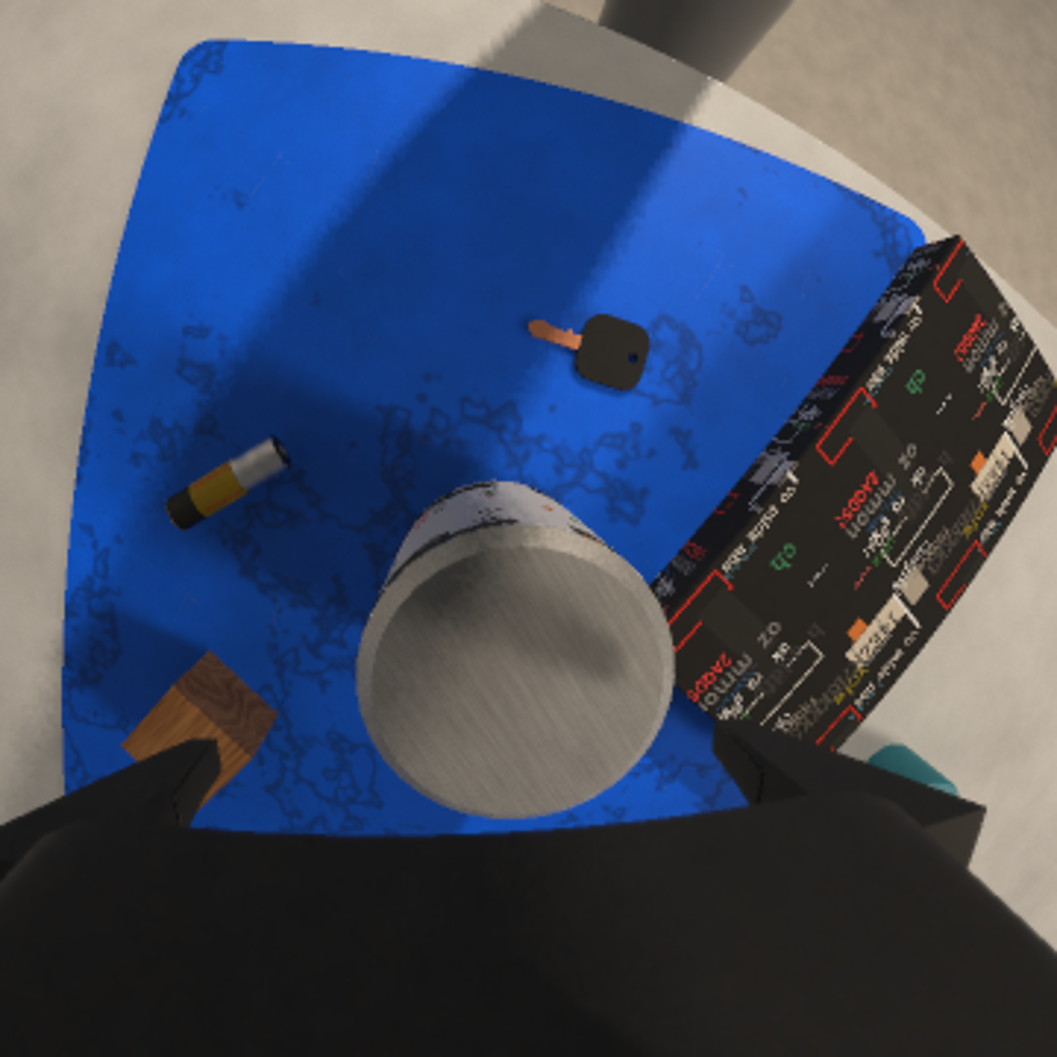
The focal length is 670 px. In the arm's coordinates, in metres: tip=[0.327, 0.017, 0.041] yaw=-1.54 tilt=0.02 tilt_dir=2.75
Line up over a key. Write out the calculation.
Key: pixel (603, 347)
Where the gripper would land: (465, 718)
Gap right in the picture ≈ 0.055 m
Gap up in the picture ≈ 0.091 m
Picture right, in the arm's axes = (cos(yaw), sin(yaw)) = (cos(-1.54), sin(-1.54)) = (0.031, -1.000)
Picture up, in the arm's axes = (-sin(yaw), cos(yaw)) = (1.000, 0.031)
Move = gap right × picture right + gap up × picture up = 0.055 × (0.031, -1.000) + 0.091 × (1.000, 0.031) = (0.093, -0.052) m
New position = tip + move = (0.327, 0.017) + (0.093, -0.052) = (0.420, -0.035) m
Length of the move = √(0.093² + (-0.052)²) = 0.107 m
Already lined up (within 0.02 m)? 0.107 ≥ 0.02, so no
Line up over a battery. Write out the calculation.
Battery: pixel (227, 482)
Where the gripper would land: (465, 718)
Gap right in the picture ≈ -0.085 m
Gap up in the picture ≈ 0.048 m
Picture right, in the arm's axes = (cos(yaw), sin(yaw)) = (cos(-1.54), sin(-1.54)) = (0.031, -1.000)
Picture up, in the arm's axes = (-sin(yaw), cos(yaw)) = (1.000, 0.031)
Move = gap right × picture right + gap up × picture up = -0.085 × (0.031, -1.000) + 0.048 × (1.000, 0.031) = (0.045, 0.086) m
New position = tip + move = (0.327, 0.017) + (0.045, 0.086) = (0.372, 0.103) m
Length of the move = √(0.045² + 0.086²) = 0.097 m
Already lined up (within 0.02 m)? 0.097 ≥ 0.02, so no
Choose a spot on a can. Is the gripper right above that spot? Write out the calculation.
Can: pixel (512, 656)
Where the gripper would land: (465, 718)
Gap right in the picture ≈ 0.010 m
Gap up in the picture ≈ 0.015 m
Picture right, in the arm's axes = (cos(yaw), sin(yaw)) = (cos(-1.54), sin(-1.54)) = (0.031, -1.000)
Picture up, in the arm's axes = (-sin(yaw), cos(yaw)) = (1.000, 0.031)
Move = gap right × picture right + gap up × picture up = 0.010 × (0.031, -1.000) + 0.015 × (1.000, 0.031) = (0.015, -0.010) m
New position = tip + move = (0.327, 0.017) + (0.015, -0.010) = (0.342, 0.007) m
Length of the move = √(0.015² + (-0.010)²) = 0.018 m
Lined up (within 0.02 m)? 0.018 < 0.02, so yes
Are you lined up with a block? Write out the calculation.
Block: pixel (206, 714)
Where the gripper would land: (465, 718)
Gap right in the picture ≈ -0.094 m
Gap up in the picture ≈ -0.033 m
Picture right, in the arm's axes = (cos(yaw), sin(yaw)) = (cos(-1.54), sin(-1.54)) = (0.031, -1.000)
Picture up, in the arm's axes = (-sin(yaw), cos(yaw)) = (1.000, 0.031)
Move = gap right × picture right + gap up × picture up = -0.094 × (0.031, -1.000) + (-0.033) × (1.000, 0.031) = (-0.036, 0.093) m
New position = tip + move = (0.327, 0.017) + (-0.036, 0.093) = (0.291, 0.110) m
Length of the move = √((-0.036)² + 0.093²) = 0.100 m
Lined up (within 0.02 m)? 0.100 ≥ 0.02, so no
